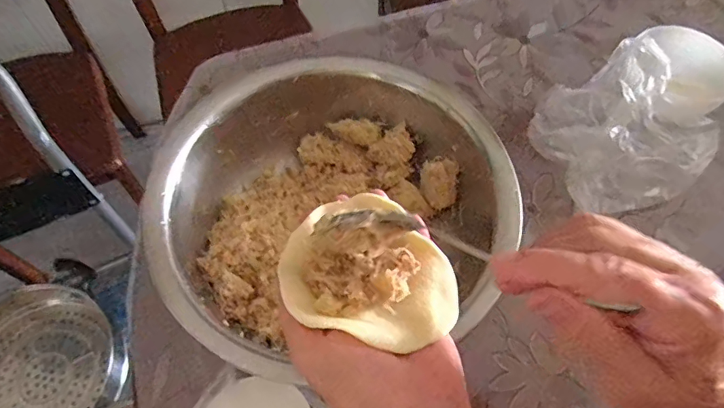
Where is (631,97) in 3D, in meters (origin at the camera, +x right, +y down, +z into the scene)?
(0.303, -0.119, 0.535)

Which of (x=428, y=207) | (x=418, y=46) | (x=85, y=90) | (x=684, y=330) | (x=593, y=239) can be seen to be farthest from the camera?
(x=85, y=90)

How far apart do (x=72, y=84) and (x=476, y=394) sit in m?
1.20

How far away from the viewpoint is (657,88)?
52.7 cm

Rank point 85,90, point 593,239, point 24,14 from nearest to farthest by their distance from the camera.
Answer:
1. point 593,239
2. point 24,14
3. point 85,90

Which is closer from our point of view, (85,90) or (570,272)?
(570,272)

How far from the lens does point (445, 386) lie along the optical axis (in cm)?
25.5

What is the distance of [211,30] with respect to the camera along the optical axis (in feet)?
4.03

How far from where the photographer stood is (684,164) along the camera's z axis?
0.54 metres

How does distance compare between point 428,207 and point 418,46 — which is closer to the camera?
point 428,207

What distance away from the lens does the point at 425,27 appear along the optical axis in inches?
27.36

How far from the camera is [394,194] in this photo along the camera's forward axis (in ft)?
1.69

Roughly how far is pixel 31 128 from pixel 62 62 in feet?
1.66

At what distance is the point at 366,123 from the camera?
52.1 cm

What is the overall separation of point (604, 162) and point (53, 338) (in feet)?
3.81

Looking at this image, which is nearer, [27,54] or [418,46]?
[418,46]

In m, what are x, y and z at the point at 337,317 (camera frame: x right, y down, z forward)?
(-0.014, 0.066, 0.276)

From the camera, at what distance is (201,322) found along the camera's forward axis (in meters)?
0.37

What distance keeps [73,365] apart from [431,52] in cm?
98.8

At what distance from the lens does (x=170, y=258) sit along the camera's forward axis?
0.40 meters

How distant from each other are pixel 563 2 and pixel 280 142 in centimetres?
49.6

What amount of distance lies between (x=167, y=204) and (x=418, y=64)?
399 millimetres

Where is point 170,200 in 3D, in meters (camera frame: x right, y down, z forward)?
(-0.168, -0.003, 0.419)
